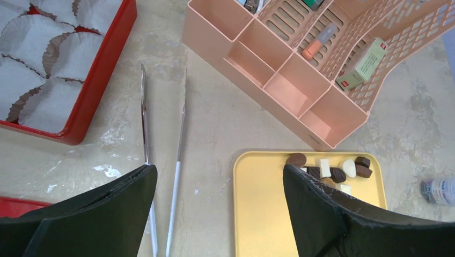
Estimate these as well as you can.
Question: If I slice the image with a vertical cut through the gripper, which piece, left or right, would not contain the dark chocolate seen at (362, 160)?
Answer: left

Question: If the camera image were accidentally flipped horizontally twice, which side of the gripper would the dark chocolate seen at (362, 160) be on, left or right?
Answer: right

